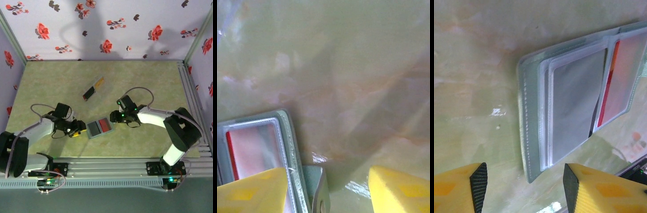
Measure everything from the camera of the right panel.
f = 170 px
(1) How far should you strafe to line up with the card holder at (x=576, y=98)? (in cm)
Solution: Right 4.0 centimeters.
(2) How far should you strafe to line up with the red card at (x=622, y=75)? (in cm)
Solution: Right 9.8 centimeters.
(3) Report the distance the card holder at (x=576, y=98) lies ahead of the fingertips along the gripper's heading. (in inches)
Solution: 2.2 inches.
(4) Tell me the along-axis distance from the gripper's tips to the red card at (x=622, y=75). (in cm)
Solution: 10.2 centimeters.
